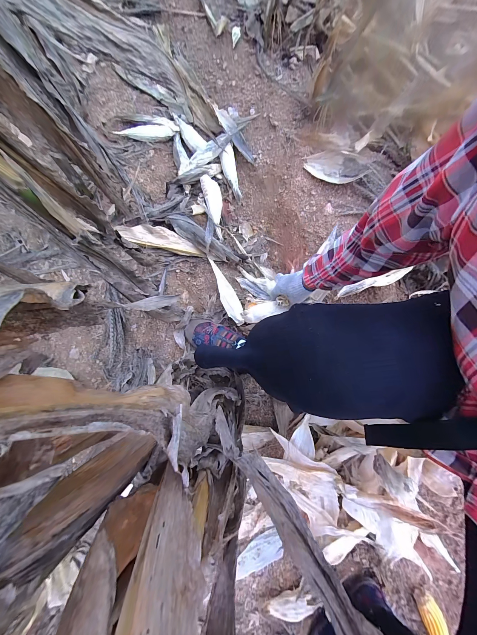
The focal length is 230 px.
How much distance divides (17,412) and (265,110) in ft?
3.310

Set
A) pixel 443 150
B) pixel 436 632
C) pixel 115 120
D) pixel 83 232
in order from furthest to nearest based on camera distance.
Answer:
pixel 115 120
pixel 436 632
pixel 83 232
pixel 443 150

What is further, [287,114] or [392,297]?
[287,114]

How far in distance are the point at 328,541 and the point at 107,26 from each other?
0.881 metres

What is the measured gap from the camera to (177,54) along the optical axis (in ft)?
2.843

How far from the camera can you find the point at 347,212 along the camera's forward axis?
2.314 feet

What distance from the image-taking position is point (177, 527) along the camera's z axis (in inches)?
4.57

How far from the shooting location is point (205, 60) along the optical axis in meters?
0.849

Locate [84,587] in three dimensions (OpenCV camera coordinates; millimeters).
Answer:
(-59, 103, 84)

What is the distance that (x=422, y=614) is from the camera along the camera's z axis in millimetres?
551

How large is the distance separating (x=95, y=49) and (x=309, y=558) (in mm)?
475

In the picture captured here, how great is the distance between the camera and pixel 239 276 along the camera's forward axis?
720 mm

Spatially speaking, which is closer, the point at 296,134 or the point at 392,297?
the point at 392,297

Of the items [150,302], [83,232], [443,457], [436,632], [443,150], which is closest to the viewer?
[443,150]

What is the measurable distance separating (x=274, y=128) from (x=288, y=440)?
92.5 cm

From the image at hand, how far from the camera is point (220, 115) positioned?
0.775 meters

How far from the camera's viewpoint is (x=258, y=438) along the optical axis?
0.613 meters

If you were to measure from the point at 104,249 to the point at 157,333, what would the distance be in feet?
0.930

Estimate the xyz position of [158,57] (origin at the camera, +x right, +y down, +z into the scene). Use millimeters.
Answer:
(-86, -280, 261)

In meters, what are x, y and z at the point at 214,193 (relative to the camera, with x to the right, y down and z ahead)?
(-0.076, -0.389, 0.750)

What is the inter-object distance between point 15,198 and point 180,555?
0.307 meters

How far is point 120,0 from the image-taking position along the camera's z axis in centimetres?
94.5

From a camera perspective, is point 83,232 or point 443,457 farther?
point 83,232
